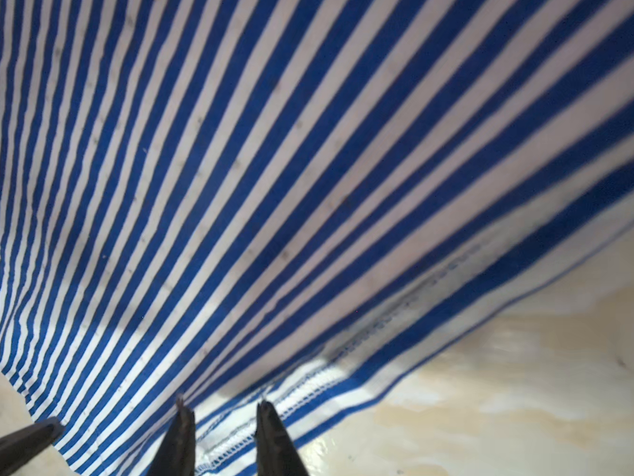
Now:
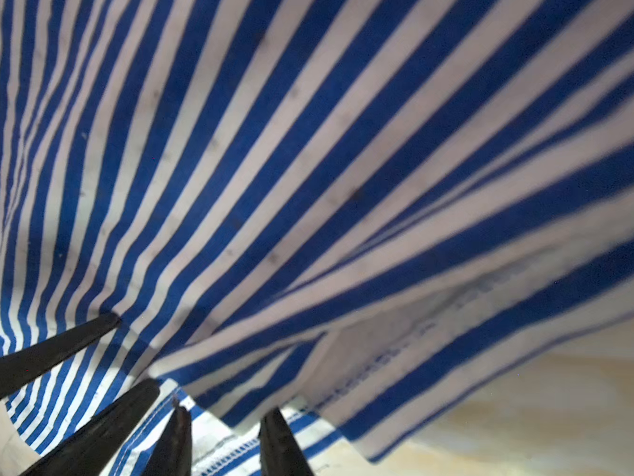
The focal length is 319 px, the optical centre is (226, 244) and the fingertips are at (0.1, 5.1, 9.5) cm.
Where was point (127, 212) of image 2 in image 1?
[163, 223]
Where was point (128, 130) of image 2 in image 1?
[176, 147]
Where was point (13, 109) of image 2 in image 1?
[62, 127]
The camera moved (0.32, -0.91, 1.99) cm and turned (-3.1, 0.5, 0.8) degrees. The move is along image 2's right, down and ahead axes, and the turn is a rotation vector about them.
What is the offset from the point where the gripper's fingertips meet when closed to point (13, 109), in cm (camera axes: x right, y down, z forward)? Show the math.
In image 1: (62, 127)
Lens distortion: small
With the camera's turn undone = (62, 127) rotated by (3.1, -0.5, -0.8) degrees = (53, 109)
Shift in x = 53 - 13 = 40 px
Pixels from centre = 53 - 226 = -173 px
Depth = (focal length * move right - pixels from centre * move ahead) / shift = (319 * 0.32 - (-173) * 1.99) / 40 = (102.08 - (-344.27)) / 40 = 446.35 / 40 = 11.2 cm
Right of the camera ≈ -7.5 cm
Down from the camera ≈ -4.4 cm
From the fingertips = (right, down, depth) - fingertips = (-7.5, -4.4, 11.2) - (0.1, 5.1, 9.5) = (-7.6, -9.5, 1.7) cm
Between the fingers? no
